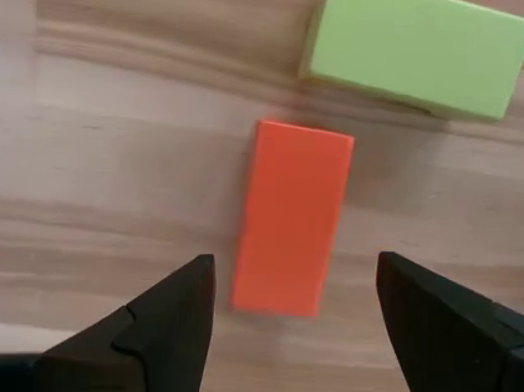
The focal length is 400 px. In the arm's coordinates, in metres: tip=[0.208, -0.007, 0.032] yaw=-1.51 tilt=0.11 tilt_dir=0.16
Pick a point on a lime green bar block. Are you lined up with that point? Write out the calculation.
Lime green bar block: pixel (417, 45)
Spot straight below the gripper: (296, 243)
Offset right in the image ≈ 0.034 m
Offset up in the image ≈ 0.059 m
Image right, in the arm's axes = (cos(yaw), sin(yaw)) = (cos(-1.51), sin(-1.51)) = (0.061, -0.998)
Image up, in the arm's axes = (-sin(yaw), cos(yaw)) = (0.998, 0.061)
Move = offset right × image right + offset up × image up = 0.034 × (0.061, -0.998) + 0.059 × (0.998, 0.061) = (0.061, -0.030) m
Target = tip + move = (0.208, -0.007) + (0.061, -0.030) = (0.269, -0.037) m
Length of the move = √(0.061² + (-0.030)²) = 0.068 m
Lined up (within 0.02 m)? 0.068 ≥ 0.02, so no
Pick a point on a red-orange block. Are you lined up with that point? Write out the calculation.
Red-orange block: pixel (303, 156)
Spot straight below the gripper: (296, 243)
Offset right in the image ≈ 0.002 m
Offset up in the image ≈ 0.028 m
Image right, in the arm's axes = (cos(yaw), sin(yaw)) = (cos(-1.51), sin(-1.51)) = (0.061, -0.998)
Image up, in the arm's axes = (-sin(yaw), cos(yaw)) = (0.998, 0.061)
Move = offset right × image right + offset up × image up = 0.002 × (0.061, -0.998) + 0.028 × (0.998, 0.061) = (0.028, 0.000) m
Target = tip + move = (0.208, -0.007) + (0.028, 0.000) = (0.236, -0.007) m
Length of the move = √(0.028² + 0.000²) = 0.028 m
Lined up (within 0.02 m)? 0.028 ≥ 0.02, so no
